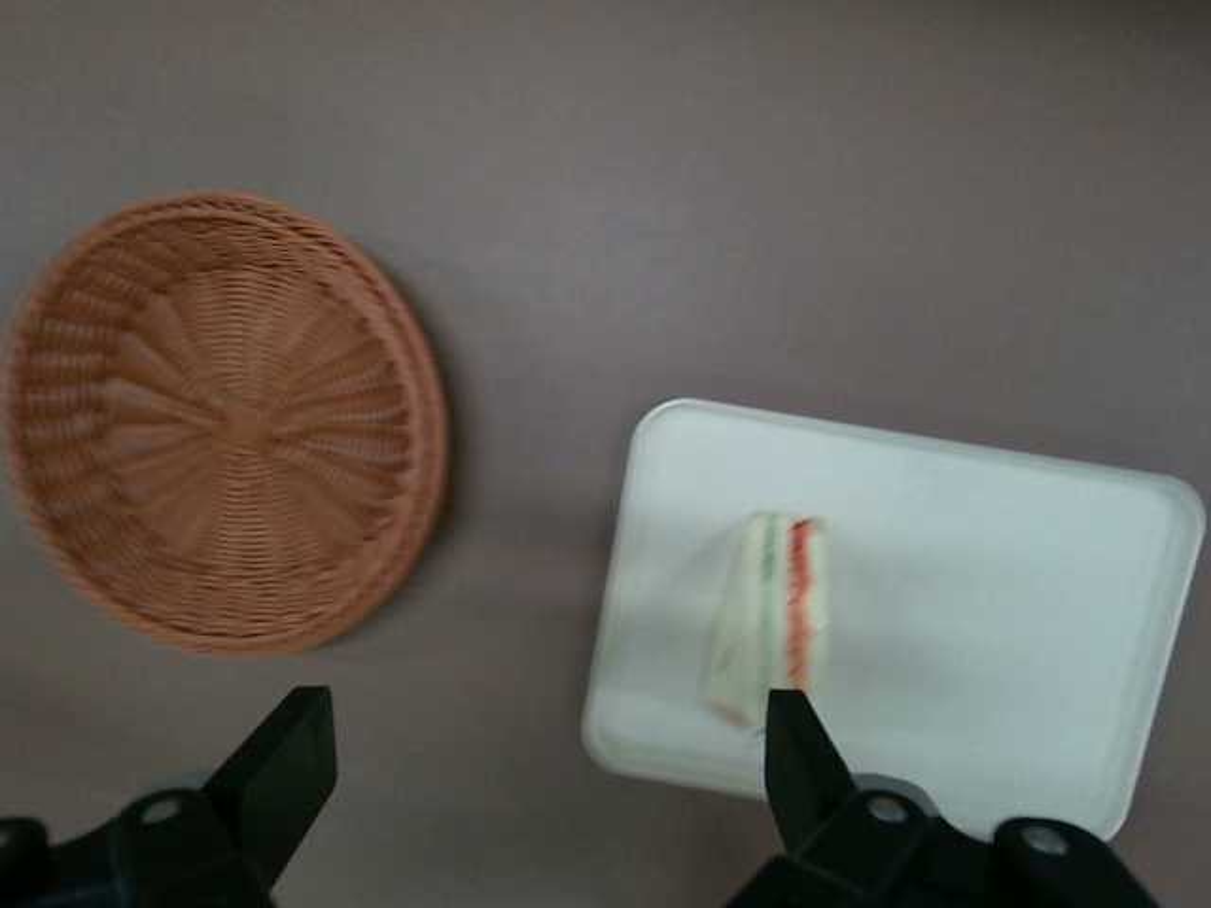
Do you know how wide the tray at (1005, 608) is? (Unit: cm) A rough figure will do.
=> ~24 centimetres
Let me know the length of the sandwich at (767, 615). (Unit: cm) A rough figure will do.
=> ~15 centimetres
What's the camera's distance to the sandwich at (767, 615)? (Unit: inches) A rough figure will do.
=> ~18 inches
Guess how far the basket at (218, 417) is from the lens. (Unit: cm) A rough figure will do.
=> ~50 centimetres
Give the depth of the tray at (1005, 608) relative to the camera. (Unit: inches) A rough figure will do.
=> ~20 inches
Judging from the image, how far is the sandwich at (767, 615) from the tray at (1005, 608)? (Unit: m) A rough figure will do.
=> ~0.17 metres
